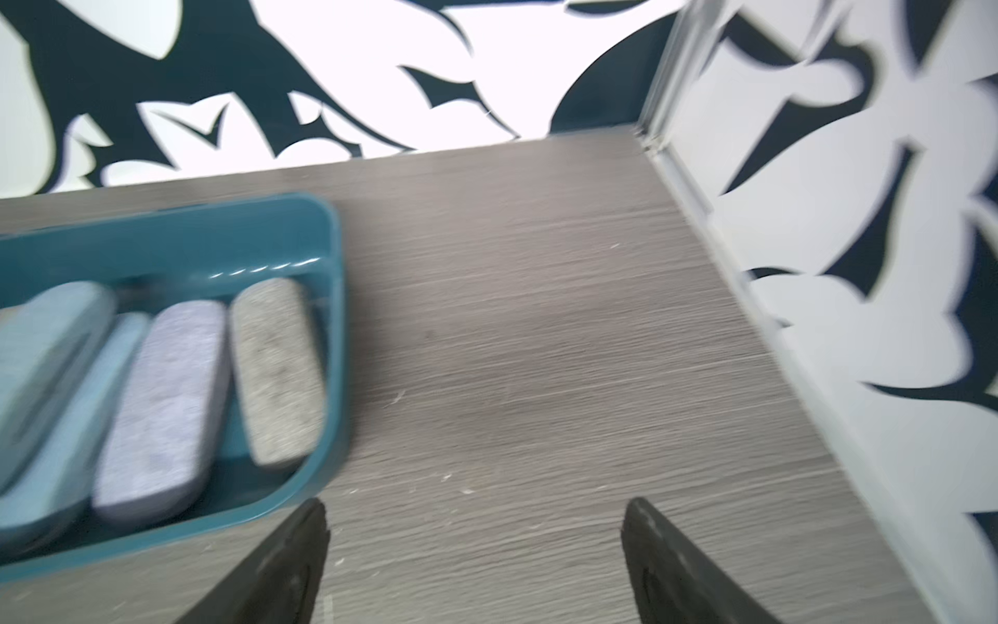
Q: How far would my fingertips travel in a straight line to get to the light blue case at (81, 310) in millimeters? A rough figure will do.
A: approximately 340 millimeters
Q: How far across, left or right, is the teal tray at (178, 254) from the jaws in millimeters? A rough figure will do.
A: 289 millimeters left
Q: The teal tray — how far ahead of the fingertips along the approach axis in millimeters? A rough figure will do.
A: approximately 248 millimeters
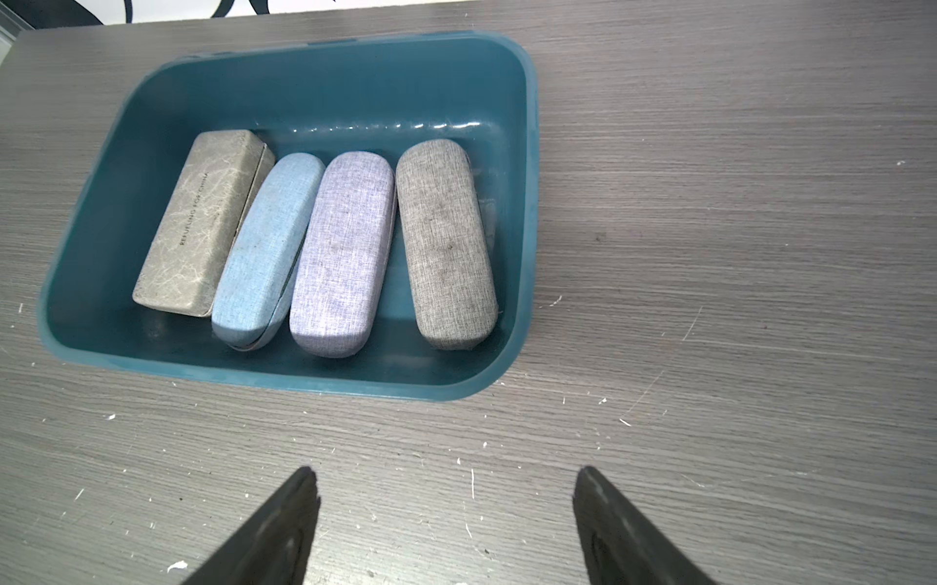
Q: How far would my fingertips travel in a straight line to get to the light blue case at (258, 277) in millimeters? A rough figure will do.
A: approximately 211 millimeters
Q: How far across, left or right, is the beige case at (229, 163) from the jaws in millimeters? A rough figure will do.
A: 193 millimeters left
Q: The beige case at (229, 163) — how far ahead of the fingertips along the approach axis in millimeters? A rough figure will do.
A: approximately 227 millimeters
